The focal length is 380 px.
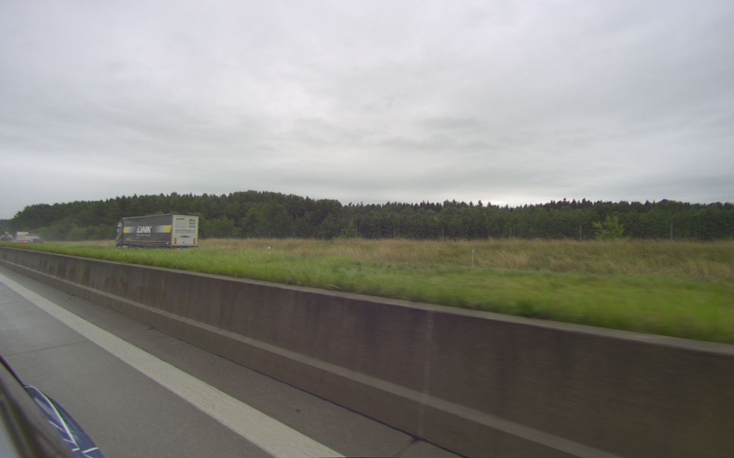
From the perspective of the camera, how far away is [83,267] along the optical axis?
9.16 meters

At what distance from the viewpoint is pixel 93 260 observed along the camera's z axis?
9.07m

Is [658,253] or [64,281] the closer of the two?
[64,281]

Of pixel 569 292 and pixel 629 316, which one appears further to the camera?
pixel 569 292

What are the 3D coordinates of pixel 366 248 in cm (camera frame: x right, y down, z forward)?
(48, 191, 3630)

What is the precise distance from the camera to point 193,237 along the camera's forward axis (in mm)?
35199

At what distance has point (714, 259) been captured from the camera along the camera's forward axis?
65.6ft

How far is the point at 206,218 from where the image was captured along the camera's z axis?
3603cm

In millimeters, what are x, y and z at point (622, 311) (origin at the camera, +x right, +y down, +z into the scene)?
(1721, 538, 2517)

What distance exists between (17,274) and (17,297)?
25.7 ft

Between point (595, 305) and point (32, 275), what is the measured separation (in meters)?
16.5

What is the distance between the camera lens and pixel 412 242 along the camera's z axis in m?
34.5

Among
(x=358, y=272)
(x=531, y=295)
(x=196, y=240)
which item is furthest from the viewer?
(x=196, y=240)

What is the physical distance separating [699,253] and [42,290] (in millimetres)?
29187

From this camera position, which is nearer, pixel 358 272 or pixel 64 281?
pixel 358 272

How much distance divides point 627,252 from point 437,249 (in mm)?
12433

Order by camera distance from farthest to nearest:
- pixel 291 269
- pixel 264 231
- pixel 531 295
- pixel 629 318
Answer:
1. pixel 264 231
2. pixel 291 269
3. pixel 531 295
4. pixel 629 318

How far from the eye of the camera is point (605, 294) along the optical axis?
355 centimetres

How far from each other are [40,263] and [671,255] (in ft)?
94.8

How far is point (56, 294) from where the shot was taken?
9644mm

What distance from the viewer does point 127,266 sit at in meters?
7.44

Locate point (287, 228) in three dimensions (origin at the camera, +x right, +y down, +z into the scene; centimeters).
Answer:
(-1284, 8, 6624)

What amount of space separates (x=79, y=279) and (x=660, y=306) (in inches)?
430
